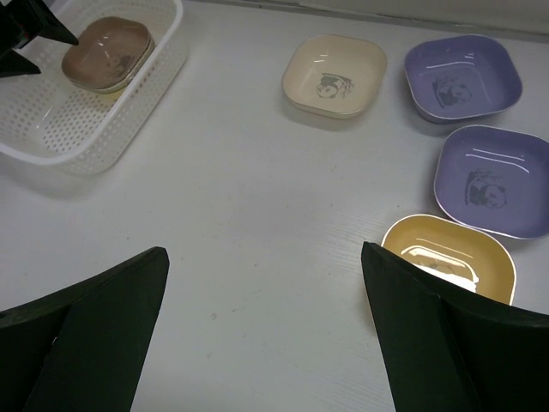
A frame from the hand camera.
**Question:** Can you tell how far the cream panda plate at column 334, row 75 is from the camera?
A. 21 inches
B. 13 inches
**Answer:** A.

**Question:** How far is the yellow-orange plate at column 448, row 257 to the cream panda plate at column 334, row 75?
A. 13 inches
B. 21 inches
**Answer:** A.

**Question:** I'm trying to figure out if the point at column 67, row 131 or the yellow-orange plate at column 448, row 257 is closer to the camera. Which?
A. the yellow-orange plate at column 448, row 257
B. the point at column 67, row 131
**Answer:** A.

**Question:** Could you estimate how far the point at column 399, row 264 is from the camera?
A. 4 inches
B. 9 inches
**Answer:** A.

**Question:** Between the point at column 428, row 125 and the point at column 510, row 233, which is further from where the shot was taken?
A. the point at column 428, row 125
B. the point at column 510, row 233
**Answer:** A.

